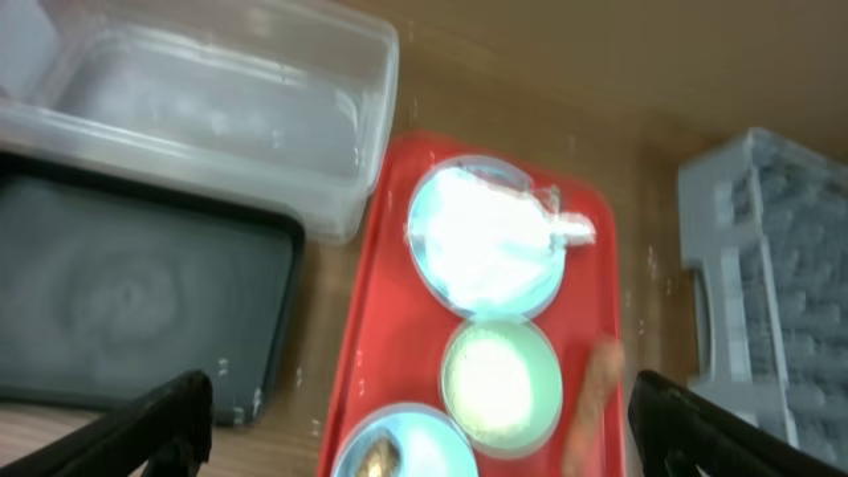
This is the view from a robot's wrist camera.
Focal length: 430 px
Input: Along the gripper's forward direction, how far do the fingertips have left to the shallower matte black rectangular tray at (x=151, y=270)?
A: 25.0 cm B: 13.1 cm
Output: A
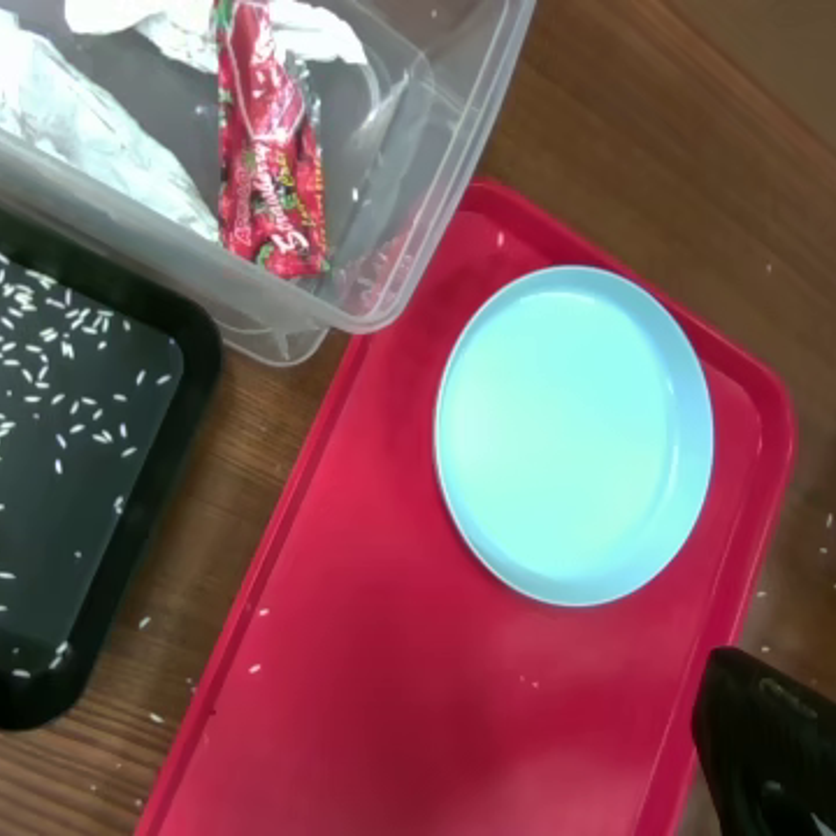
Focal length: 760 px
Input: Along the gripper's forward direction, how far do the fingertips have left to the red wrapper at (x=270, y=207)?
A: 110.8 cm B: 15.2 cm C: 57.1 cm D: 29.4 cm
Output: D
